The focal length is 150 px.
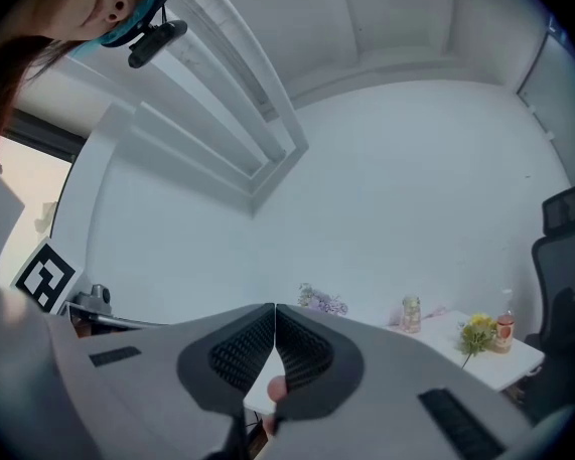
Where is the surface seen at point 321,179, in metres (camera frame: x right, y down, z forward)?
(0.231, -0.337, 0.986)

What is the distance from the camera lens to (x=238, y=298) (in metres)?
0.794

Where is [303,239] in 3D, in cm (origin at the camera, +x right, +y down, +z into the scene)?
(10.2, 5.7, 95.7)

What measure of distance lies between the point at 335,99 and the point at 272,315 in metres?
1.612

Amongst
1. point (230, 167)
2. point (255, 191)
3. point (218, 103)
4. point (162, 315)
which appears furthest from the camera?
point (255, 191)

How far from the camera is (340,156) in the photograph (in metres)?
0.965

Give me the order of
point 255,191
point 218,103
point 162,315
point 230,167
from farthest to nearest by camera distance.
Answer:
point 255,191
point 230,167
point 218,103
point 162,315

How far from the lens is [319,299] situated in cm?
43.8

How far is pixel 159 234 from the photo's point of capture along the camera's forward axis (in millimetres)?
478

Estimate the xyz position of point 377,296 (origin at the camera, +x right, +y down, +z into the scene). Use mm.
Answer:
(492, 360, 733)

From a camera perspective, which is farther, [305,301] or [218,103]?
[218,103]

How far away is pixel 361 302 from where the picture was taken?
75.7cm

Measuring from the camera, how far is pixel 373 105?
93.2 cm

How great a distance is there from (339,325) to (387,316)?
902mm

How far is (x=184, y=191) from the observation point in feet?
2.059

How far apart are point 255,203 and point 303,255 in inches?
21.64

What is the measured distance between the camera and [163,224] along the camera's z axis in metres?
0.500

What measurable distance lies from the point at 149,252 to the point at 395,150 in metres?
1.403

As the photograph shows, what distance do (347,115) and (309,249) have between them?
107.7 cm

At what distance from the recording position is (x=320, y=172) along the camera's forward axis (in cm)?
99.9

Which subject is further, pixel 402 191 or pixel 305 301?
pixel 402 191

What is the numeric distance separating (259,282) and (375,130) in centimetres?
135.5

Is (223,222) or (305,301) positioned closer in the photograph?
(305,301)
